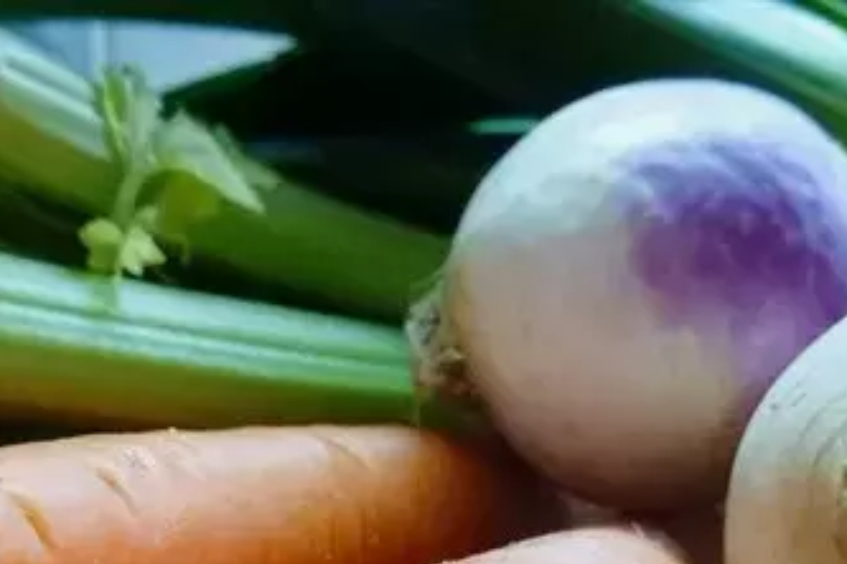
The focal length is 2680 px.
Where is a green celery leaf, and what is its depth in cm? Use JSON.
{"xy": [158, 176], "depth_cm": 45.1}
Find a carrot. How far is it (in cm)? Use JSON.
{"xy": [75, 557], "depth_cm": 37.6}
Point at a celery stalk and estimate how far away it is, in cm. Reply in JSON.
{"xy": [225, 229], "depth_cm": 46.1}
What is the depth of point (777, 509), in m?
0.371
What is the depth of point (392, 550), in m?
0.425
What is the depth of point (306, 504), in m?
0.410
